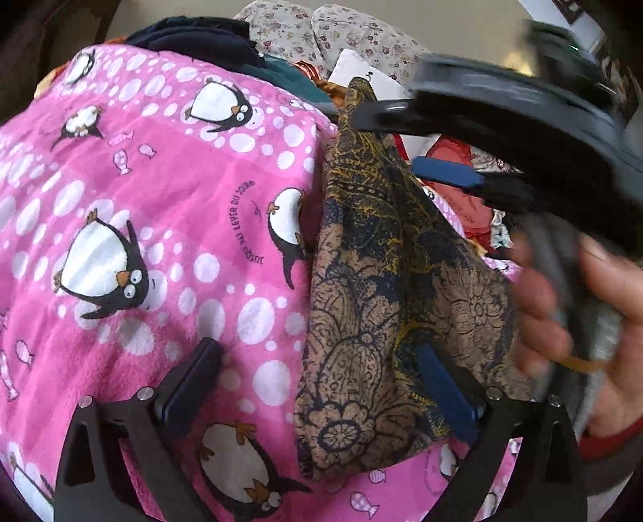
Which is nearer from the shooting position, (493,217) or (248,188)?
(248,188)

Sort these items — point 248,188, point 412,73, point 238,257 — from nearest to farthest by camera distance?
point 238,257 → point 248,188 → point 412,73

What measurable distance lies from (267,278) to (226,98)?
14.3cm

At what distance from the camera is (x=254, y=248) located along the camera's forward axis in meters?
0.131

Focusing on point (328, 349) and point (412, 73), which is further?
point (412, 73)

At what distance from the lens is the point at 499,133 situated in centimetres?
6.5

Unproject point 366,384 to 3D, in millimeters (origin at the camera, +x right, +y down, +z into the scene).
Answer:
(21, 52, 103)

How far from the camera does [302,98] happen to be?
37.9cm

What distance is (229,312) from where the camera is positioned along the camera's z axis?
111 millimetres

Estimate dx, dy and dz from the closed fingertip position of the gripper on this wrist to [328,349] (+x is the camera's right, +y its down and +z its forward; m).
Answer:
(0.004, -0.004, -0.036)

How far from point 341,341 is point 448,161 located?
151 millimetres

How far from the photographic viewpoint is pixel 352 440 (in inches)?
3.20

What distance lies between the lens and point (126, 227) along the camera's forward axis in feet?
0.311

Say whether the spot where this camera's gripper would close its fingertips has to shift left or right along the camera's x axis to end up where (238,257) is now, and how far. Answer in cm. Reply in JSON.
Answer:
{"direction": "left", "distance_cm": 4.2}

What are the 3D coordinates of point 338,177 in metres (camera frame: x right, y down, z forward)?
(0.010, -0.051, 0.130)

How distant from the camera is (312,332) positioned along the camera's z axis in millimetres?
97

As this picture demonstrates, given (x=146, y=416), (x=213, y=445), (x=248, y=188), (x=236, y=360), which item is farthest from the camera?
(x=248, y=188)

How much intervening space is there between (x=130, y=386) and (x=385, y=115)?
6.79 inches

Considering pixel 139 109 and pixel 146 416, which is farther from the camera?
pixel 139 109

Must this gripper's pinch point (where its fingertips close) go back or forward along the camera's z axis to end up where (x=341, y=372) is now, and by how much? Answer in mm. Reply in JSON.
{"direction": "back", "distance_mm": 37}

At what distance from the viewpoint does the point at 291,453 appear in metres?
0.088

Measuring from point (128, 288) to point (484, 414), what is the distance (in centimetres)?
14.8

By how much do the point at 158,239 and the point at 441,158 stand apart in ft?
2.782

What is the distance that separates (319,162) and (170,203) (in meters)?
0.105

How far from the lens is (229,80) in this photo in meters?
0.152

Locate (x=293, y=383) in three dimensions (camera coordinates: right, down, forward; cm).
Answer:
(-1.3, 5.4, 10.9)

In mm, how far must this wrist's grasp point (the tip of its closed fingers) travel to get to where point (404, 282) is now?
59
